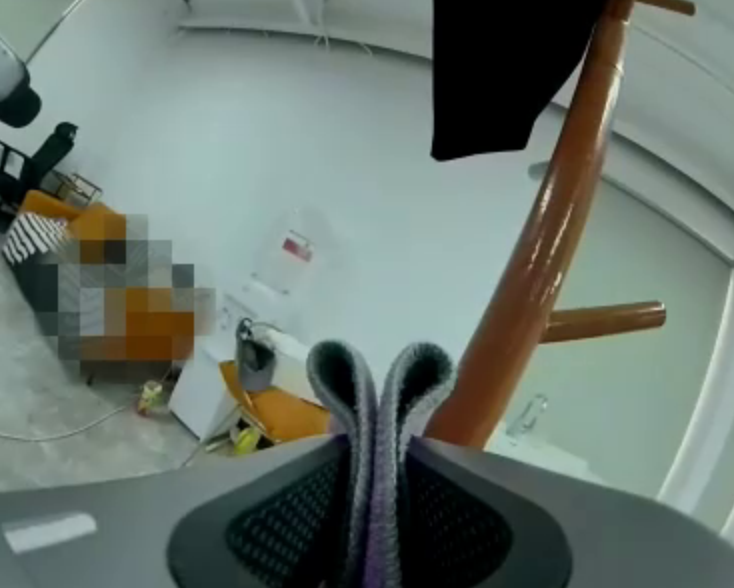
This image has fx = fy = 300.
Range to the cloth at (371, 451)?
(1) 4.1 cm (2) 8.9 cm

(2)

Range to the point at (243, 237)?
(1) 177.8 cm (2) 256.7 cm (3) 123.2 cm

(1)

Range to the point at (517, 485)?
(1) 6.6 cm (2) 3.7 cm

(1)

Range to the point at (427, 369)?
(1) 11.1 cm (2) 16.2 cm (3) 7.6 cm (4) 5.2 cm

(1)

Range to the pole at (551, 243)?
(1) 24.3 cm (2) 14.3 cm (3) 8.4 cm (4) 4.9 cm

(2)

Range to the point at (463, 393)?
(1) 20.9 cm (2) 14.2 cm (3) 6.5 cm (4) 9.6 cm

(2)

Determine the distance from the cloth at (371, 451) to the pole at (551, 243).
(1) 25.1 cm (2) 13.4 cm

(2)

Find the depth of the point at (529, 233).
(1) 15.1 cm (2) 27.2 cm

(1)

